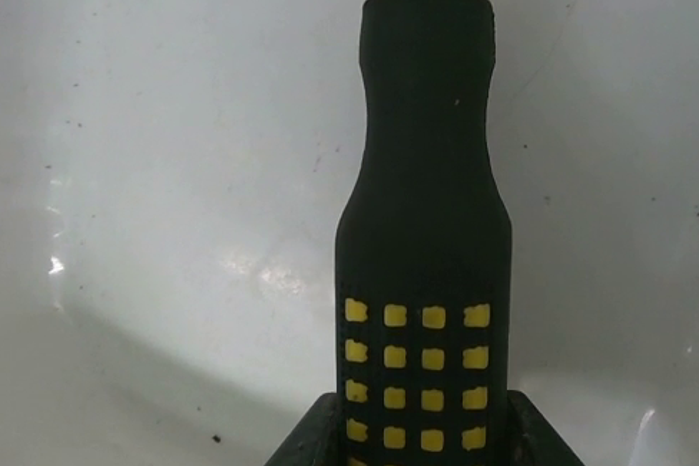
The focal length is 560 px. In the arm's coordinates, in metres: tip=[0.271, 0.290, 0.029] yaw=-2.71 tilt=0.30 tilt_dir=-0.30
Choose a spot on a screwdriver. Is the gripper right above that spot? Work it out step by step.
Screwdriver: at (420, 233)
Where the gripper would land: (422, 423)
Gap right in the picture ≈ 0.003 m
Gap up in the picture ≈ 0.038 m
Picture right, in the arm's axes = (cos(yaw), sin(yaw)) = (cos(-2.71), sin(-2.71)) = (-0.908, -0.418)
Picture up, in the arm's axes = (-sin(yaw), cos(yaw)) = (0.418, -0.908)
Move = gap right · picture right + gap up · picture up = 0.003 · (-0.908, -0.418) + 0.038 · (0.418, -0.908) = (0.013, -0.036) m
Target = tip + move = (0.271, 0.290) + (0.013, -0.036) = (0.284, 0.254) m
Distance to move = √(0.013² + (-0.036)²) = 0.038 m
Lined up (within 0.02 m)? 0.038 ≥ 0.02, so no
